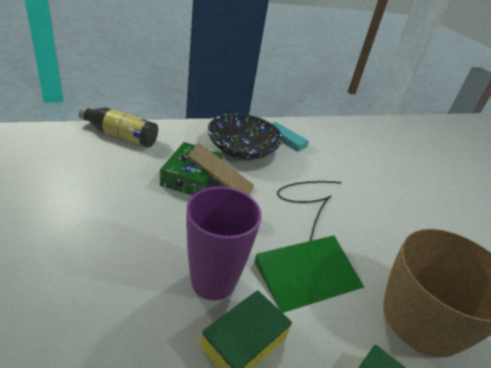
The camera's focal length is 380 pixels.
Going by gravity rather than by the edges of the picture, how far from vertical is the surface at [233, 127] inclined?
Roughly 47°
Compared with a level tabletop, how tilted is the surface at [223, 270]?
Roughly 84°
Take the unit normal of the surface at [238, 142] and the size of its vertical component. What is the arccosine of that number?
Roughly 1°
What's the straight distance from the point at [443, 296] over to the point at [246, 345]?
Roughly 0.349 metres
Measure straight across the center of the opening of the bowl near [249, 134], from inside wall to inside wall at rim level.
Roughly 0.161 metres
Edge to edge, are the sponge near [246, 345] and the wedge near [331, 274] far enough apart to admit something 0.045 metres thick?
Nope
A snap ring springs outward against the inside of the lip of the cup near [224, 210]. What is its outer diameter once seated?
Roughly 0.090 metres
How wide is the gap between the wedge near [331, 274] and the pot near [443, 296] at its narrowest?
Roughly 0.032 metres
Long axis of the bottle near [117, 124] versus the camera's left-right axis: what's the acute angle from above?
Roughly 19°
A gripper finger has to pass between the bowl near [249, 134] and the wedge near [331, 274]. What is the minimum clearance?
Roughly 0.234 metres
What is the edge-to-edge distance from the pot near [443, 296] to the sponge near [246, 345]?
Roughly 0.152 metres
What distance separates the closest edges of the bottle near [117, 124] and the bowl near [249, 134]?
Roughly 0.107 metres
